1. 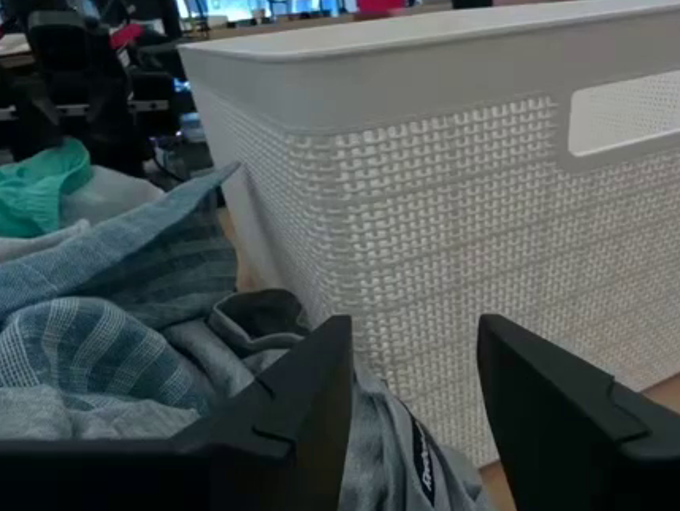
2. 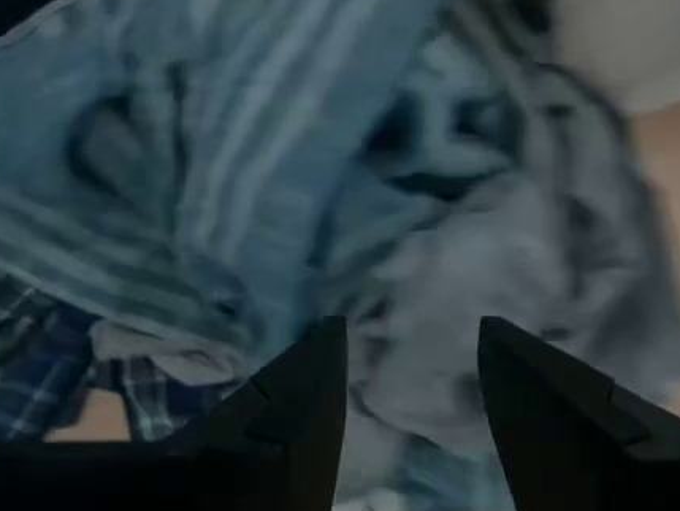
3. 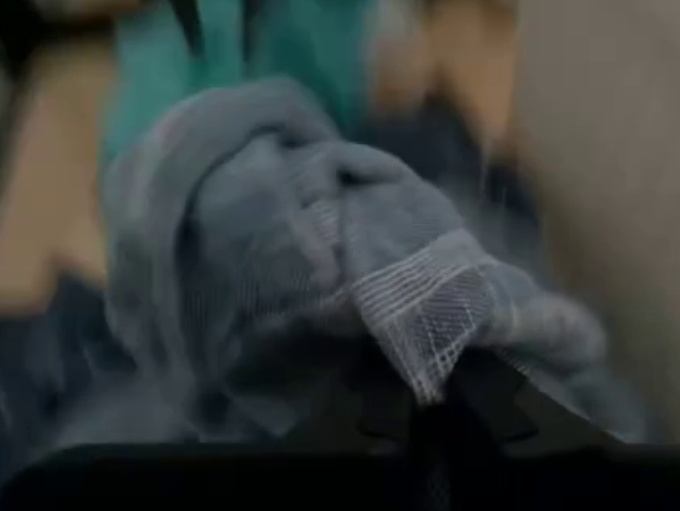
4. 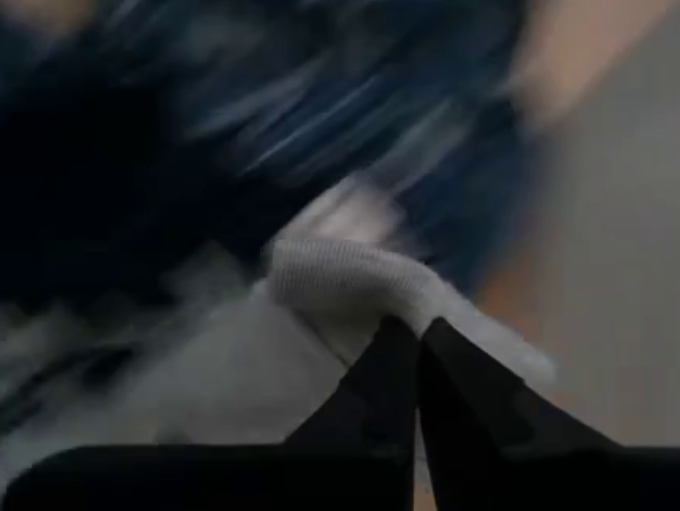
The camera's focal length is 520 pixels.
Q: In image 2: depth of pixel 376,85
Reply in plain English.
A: The depth is 7.9 inches.
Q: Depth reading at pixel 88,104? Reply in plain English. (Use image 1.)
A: 19.5 inches.
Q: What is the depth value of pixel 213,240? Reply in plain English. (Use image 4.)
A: The depth is 10.4 inches.
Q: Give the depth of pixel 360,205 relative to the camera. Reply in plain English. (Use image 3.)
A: Its depth is about 4.3 inches.
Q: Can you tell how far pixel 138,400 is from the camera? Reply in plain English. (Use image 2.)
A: The camera is 11.8 inches from pixel 138,400.
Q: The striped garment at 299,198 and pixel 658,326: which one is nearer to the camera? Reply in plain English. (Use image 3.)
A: The striped garment at 299,198 is closer to the camera.
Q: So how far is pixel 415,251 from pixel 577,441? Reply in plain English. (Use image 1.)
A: Roughly 5.3 inches.
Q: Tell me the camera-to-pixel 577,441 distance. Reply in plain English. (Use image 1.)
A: Its depth is about 2.5 inches.
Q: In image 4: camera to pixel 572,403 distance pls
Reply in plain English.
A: 12.1 inches or so.
